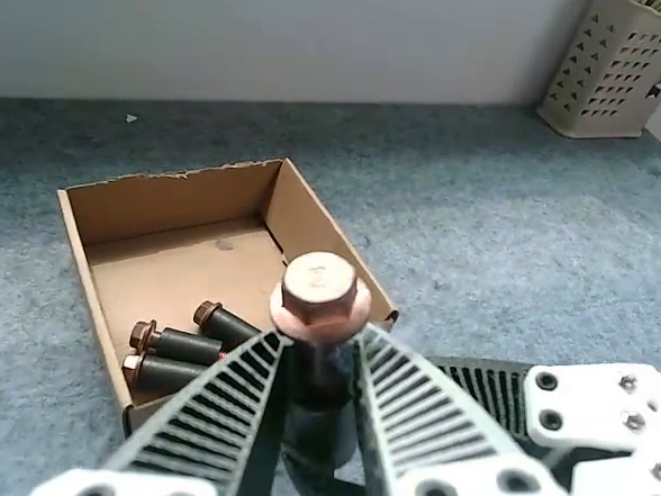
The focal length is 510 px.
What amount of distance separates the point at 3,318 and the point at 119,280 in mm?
64

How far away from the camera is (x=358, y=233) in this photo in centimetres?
40.5

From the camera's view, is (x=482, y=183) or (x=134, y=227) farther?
(x=482, y=183)

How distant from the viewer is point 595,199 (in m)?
0.525

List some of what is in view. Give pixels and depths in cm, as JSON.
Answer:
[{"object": "cardboard box", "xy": [178, 203], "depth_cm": 34.6}, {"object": "bolt", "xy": [322, 288], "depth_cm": 10.5}]

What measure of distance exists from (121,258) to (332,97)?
30.4 cm

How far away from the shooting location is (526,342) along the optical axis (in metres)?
0.361

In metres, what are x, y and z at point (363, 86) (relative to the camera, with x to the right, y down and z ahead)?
(0.036, -0.175, 0.550)

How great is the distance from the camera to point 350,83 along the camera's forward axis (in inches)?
21.32

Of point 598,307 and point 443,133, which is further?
point 443,133

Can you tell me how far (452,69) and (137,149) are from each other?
357mm

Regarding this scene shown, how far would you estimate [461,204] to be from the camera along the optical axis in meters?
0.466

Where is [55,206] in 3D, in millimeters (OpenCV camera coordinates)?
(-192, -29, 358)

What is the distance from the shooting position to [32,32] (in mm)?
401

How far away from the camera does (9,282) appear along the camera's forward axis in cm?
30.7

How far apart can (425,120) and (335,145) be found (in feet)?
0.435

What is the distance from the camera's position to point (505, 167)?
0.531 m

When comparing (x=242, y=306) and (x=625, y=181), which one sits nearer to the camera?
(x=242, y=306)
